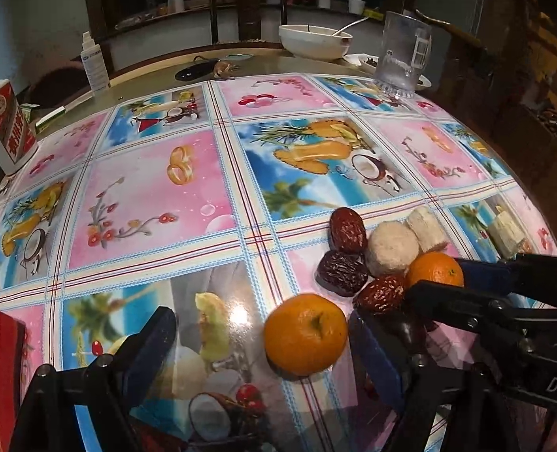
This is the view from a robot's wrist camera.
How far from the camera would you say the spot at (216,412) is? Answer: Around 8.5 centimetres
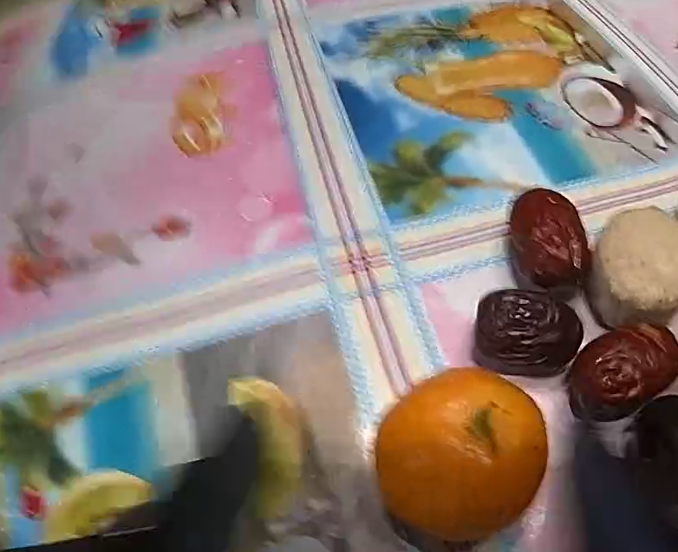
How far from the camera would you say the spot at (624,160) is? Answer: Around 16.5 centimetres
